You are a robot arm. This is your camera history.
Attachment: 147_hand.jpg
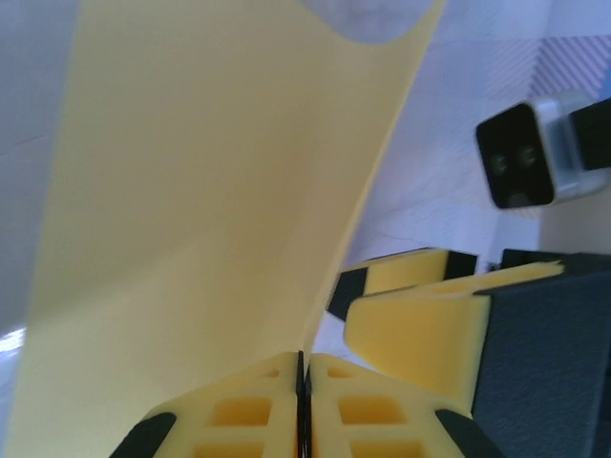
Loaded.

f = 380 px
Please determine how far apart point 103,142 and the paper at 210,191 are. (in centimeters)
3.8
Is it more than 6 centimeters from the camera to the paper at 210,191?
Yes.
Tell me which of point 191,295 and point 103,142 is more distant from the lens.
point 191,295
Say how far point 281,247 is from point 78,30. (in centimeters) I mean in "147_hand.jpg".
10.4
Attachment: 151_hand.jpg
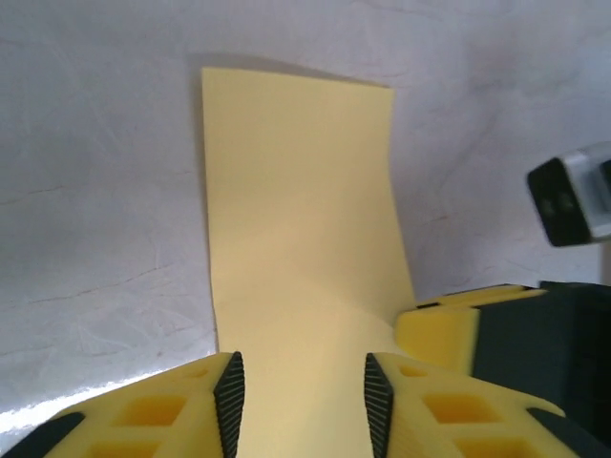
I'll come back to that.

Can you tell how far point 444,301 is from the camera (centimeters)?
19.0
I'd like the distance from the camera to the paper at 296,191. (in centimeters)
16.4
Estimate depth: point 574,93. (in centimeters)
30.5
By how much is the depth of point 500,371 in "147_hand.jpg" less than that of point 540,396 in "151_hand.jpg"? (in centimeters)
4.9
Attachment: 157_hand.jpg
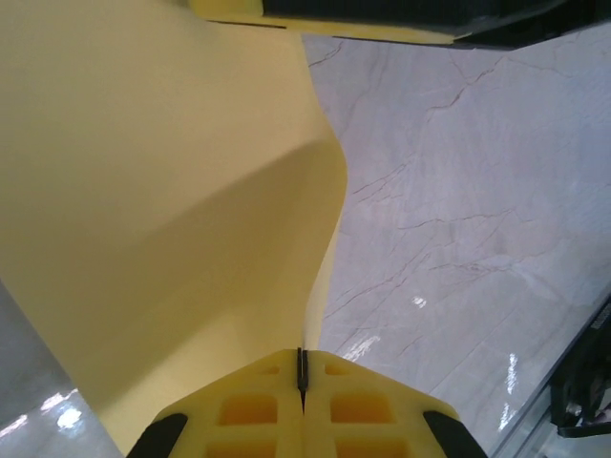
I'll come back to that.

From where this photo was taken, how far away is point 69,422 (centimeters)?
9.6
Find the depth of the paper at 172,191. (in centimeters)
10.3
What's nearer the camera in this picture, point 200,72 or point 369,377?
point 369,377
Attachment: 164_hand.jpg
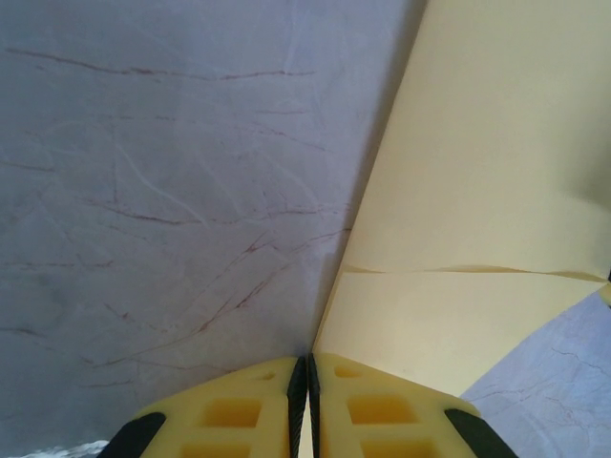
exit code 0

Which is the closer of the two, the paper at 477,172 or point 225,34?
point 225,34
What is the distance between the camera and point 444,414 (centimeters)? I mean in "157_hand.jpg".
6.1
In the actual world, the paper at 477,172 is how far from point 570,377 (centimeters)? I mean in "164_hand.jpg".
14.9
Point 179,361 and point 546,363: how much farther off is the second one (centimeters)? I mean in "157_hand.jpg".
18.3
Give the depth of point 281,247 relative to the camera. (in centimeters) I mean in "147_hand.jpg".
16.2
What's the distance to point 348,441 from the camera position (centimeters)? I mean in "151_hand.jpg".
20.5
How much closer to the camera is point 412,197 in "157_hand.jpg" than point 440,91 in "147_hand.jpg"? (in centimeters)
9.6
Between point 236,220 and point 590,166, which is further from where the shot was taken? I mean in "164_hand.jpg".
point 590,166
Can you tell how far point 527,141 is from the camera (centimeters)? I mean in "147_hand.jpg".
14.4
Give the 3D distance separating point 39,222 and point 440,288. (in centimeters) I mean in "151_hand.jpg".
21.1
